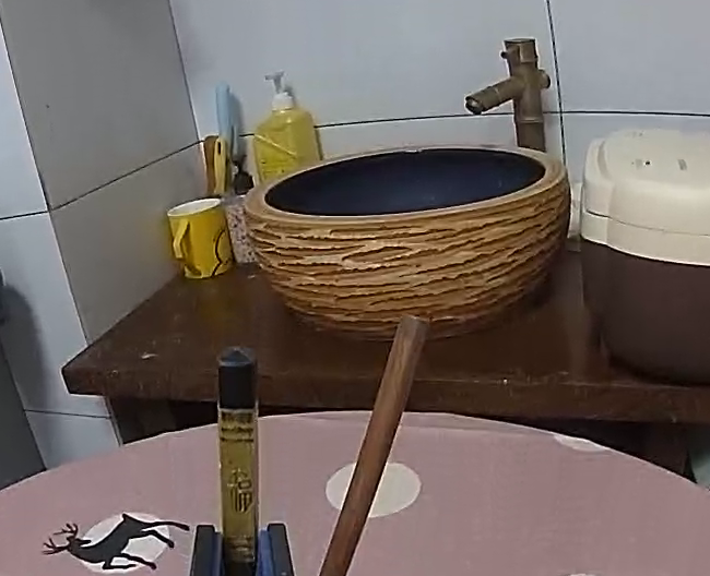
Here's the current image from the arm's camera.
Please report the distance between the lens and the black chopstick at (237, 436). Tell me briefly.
10.9 centimetres or so.
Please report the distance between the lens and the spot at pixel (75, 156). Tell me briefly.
80.3 centimetres or so.
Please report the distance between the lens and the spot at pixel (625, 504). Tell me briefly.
43.0 centimetres or so.
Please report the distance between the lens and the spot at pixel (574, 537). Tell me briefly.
40.9 centimetres or so.
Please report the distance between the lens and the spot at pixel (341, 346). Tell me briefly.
71.4 centimetres or so.
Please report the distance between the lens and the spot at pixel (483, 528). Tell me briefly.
42.8 centimetres or so.
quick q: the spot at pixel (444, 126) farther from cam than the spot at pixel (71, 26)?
Yes
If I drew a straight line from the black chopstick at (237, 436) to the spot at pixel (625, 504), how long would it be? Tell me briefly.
That's roughly 40.4 centimetres.
